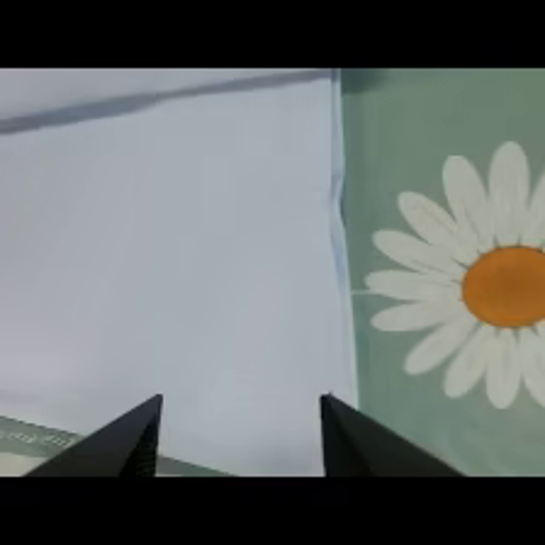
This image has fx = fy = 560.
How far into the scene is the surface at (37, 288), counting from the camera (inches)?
Approx. 13.2in.
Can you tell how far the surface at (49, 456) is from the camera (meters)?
Approx. 0.405m.
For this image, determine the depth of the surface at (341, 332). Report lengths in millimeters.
Approx. 269mm.
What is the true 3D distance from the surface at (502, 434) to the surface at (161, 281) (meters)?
Approx. 0.184m.
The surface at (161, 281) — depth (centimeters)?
Approx. 29.8cm.
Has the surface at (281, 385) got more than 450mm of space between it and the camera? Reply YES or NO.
NO.
